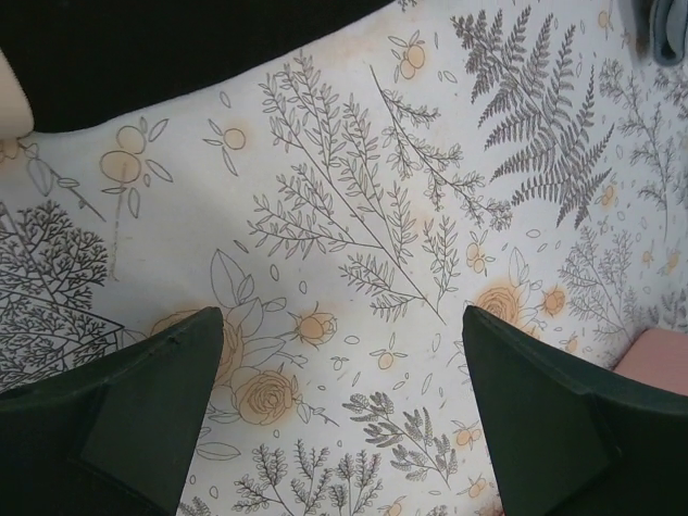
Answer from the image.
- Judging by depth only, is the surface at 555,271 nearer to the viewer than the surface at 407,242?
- no
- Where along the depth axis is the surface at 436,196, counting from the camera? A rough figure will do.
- 218 millimeters
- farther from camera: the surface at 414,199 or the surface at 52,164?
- the surface at 414,199
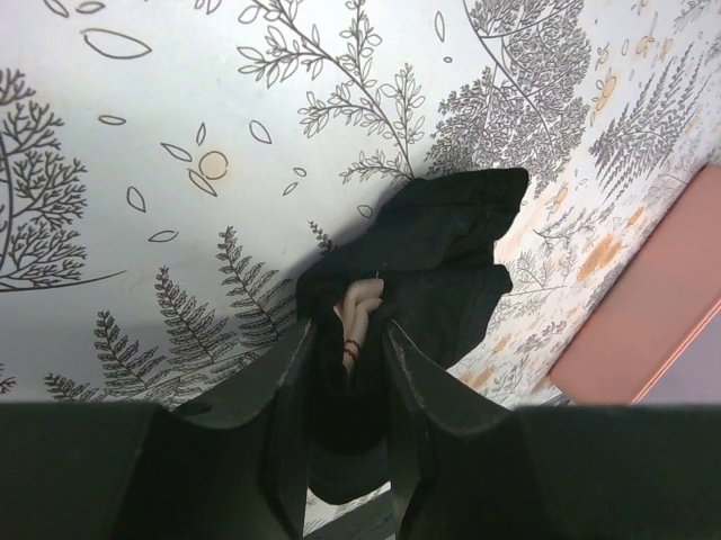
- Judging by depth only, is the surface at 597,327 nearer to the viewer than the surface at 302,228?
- no
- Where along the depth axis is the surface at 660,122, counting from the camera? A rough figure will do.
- 288 millimeters
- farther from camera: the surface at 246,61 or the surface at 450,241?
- the surface at 450,241
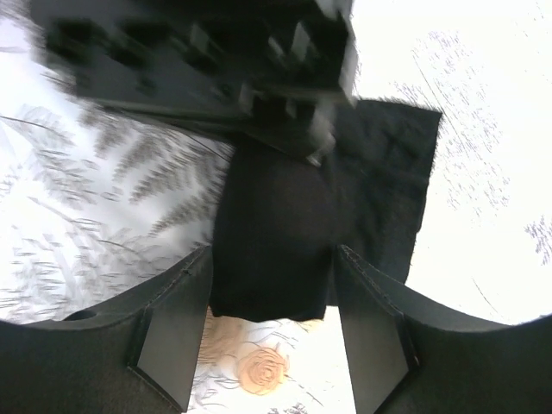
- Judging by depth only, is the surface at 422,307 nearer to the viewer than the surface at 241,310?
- yes
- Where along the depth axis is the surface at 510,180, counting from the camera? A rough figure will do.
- 222 millimeters
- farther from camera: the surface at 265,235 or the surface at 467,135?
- the surface at 467,135
